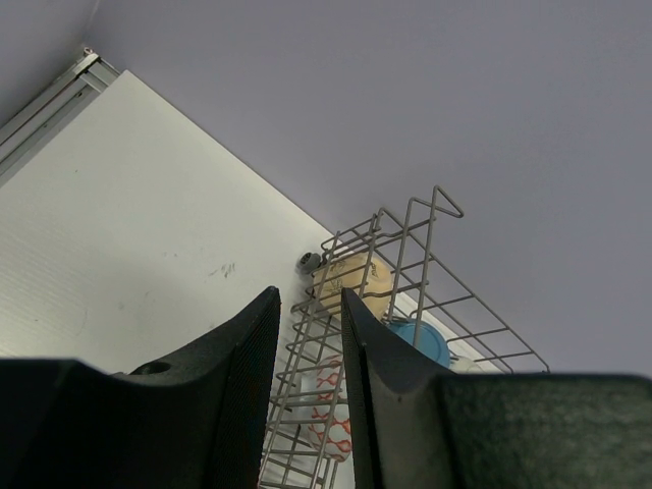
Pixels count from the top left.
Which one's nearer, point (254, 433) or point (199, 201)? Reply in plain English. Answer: Comparing point (254, 433) with point (199, 201), the nearer to the camera is point (254, 433).
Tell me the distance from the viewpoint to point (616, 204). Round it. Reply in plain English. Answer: Point (616, 204) is at a depth of 51 cm.
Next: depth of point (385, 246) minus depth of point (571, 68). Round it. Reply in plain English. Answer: Taking point (571, 68) as the reference, point (385, 246) is farther away by 27 cm.
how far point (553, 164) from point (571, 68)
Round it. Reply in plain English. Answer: The direct distance between point (553, 164) and point (571, 68) works out to 12 cm.
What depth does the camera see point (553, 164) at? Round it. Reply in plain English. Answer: The estimated depth of point (553, 164) from the camera is 49 cm.
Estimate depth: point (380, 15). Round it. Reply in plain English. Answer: The distance between the lens and point (380, 15) is 41 cm.
